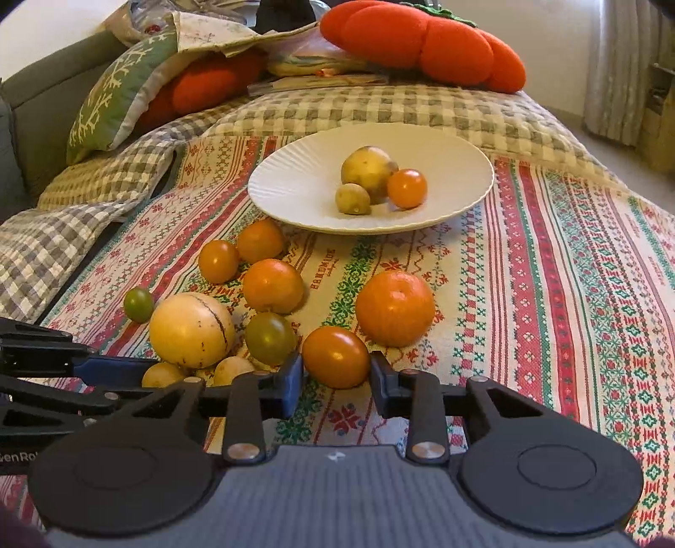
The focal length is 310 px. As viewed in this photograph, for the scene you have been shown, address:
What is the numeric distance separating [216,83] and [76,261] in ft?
1.40

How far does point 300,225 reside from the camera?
0.20 metres

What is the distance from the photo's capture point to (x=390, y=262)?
228mm

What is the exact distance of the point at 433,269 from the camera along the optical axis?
21.4 cm

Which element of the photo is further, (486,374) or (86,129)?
(86,129)

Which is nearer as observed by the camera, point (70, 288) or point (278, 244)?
point (278, 244)

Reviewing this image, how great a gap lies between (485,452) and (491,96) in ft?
1.51

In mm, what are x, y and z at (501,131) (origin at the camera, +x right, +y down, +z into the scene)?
(194, -181, 297)

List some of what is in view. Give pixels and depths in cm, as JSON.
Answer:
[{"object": "white plate", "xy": [295, 190], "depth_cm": 27.8}, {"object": "patterned cloth", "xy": [549, 295], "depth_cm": 18.9}, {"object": "orange tomato", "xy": [336, 356], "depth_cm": 13.6}]

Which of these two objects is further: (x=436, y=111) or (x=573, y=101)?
(x=573, y=101)

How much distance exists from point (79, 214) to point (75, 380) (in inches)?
9.59

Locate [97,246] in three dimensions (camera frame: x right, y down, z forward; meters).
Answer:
(-0.314, -0.053, 0.326)

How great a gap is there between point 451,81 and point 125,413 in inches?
20.29

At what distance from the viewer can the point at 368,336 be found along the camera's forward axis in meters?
0.17

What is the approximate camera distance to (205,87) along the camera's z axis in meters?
0.48

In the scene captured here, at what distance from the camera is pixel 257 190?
9.88 inches

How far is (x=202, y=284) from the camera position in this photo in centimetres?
24.2

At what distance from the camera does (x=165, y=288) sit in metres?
0.25
